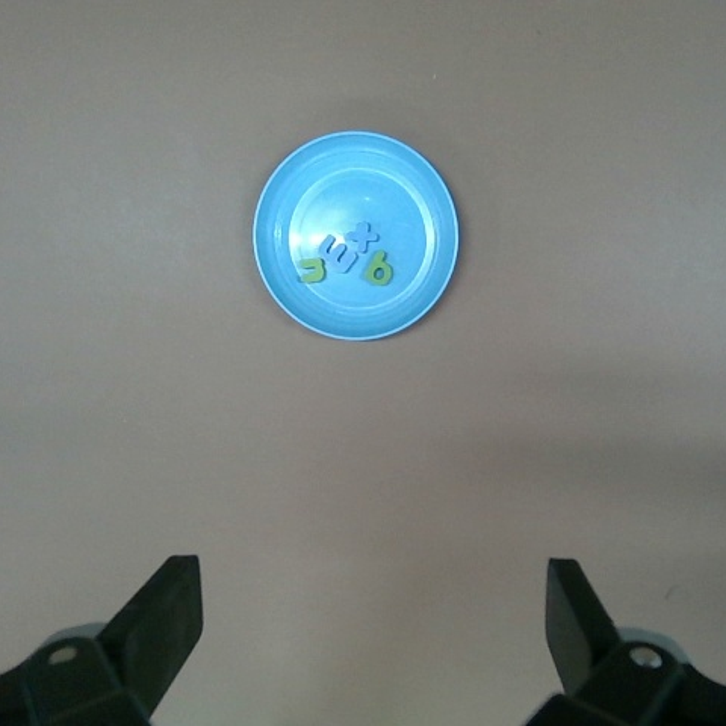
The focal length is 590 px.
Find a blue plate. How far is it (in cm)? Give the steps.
Pixel: (356, 227)
Endpoints: (356, 132), (356, 339)
Size in pixels = 339 − 132 = 207 px
Actual size ≈ 20.0 cm
Distance from the camera = focal length × actual size / size in pixels = 590 × 20.0 / 207 = 57.0 cm
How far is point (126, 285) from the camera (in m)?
0.597
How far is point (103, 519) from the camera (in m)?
0.630
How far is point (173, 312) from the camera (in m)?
0.601
